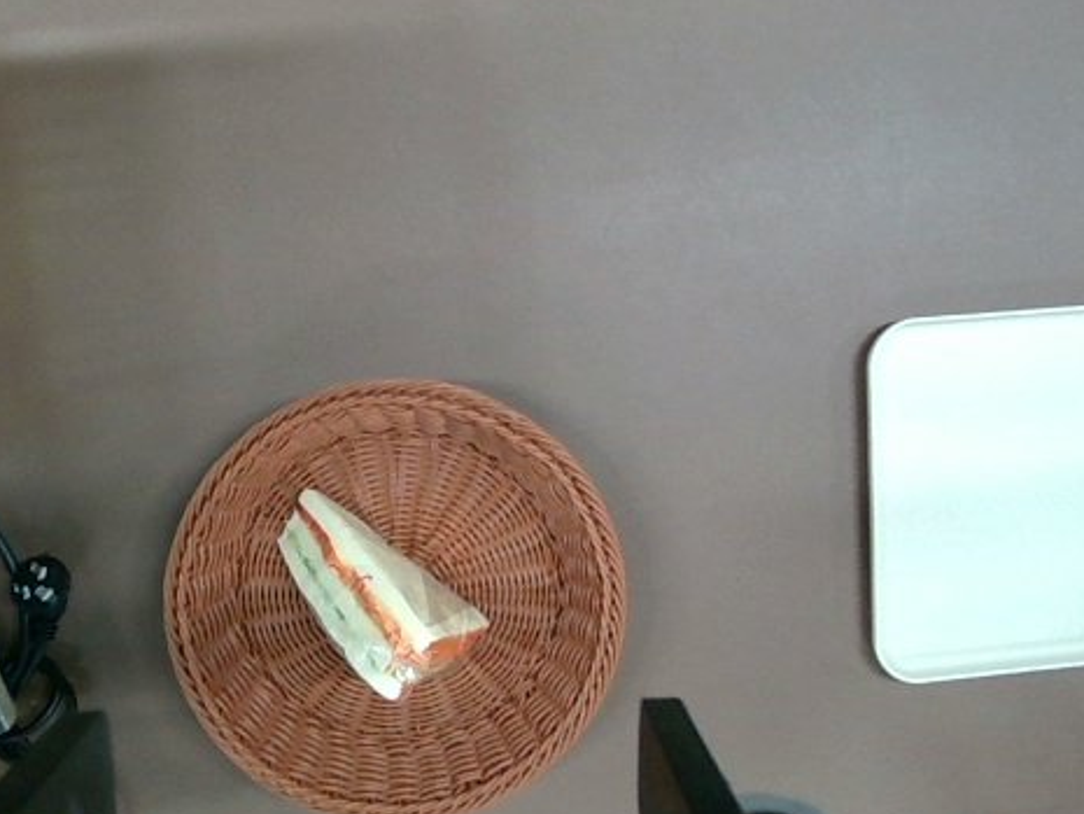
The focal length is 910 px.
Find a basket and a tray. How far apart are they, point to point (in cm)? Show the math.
Basket: pixel (495, 726), depth ≈ 62.1 cm
Tray: pixel (1052, 495), depth ≈ 65.4 cm
Gap in the image plane ≈ 43.4 cm
Depth gap = 65.4 − 62.1 = 3.3 cm
Straight-line distance = √(gap in the image plane² + depth gap²) = √(43.4² + 3.3²) = 43.5 cm
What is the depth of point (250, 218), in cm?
59.7
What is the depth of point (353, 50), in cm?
59.0
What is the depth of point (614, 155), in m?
0.609
